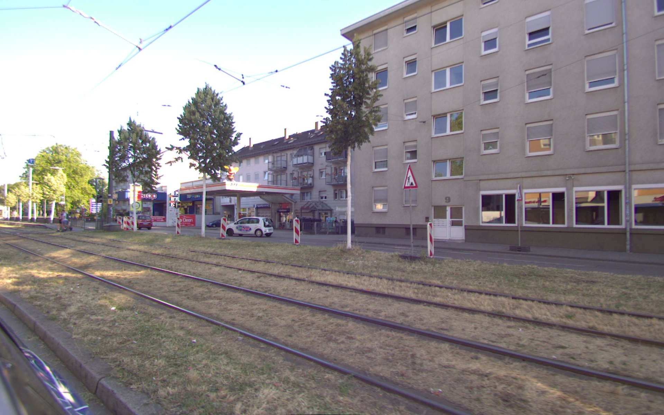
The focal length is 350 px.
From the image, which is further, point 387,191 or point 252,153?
point 252,153

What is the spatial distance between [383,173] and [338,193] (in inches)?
872

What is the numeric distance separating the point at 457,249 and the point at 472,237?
114 inches

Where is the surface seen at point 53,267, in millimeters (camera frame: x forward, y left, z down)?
(10066, 7974, 1736)

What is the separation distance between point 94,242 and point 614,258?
2580 centimetres

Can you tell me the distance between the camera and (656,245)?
1450 centimetres

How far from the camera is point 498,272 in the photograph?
8878 mm

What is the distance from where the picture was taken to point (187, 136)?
707 inches

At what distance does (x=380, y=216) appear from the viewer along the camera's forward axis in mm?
23106

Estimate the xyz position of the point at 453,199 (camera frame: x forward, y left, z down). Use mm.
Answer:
(20056, -7365, -410)

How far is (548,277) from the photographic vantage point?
26.3 feet

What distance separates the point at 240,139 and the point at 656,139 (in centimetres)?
1963

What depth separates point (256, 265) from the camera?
1075 centimetres

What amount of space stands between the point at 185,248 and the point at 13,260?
6013 millimetres

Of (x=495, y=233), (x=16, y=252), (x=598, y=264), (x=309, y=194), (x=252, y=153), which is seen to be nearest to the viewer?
(x=598, y=264)

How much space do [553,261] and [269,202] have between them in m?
43.7

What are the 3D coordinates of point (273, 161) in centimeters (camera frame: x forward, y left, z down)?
(5447, 836, -687)

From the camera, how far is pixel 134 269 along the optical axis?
9.69m

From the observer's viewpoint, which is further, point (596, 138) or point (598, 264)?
point (596, 138)

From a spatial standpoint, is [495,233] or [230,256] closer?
[230,256]

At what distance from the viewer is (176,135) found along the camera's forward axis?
18.4m

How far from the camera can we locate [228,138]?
61.6ft

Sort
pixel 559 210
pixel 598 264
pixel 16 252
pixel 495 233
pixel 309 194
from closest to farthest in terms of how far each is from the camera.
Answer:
pixel 598 264 < pixel 16 252 < pixel 495 233 < pixel 559 210 < pixel 309 194
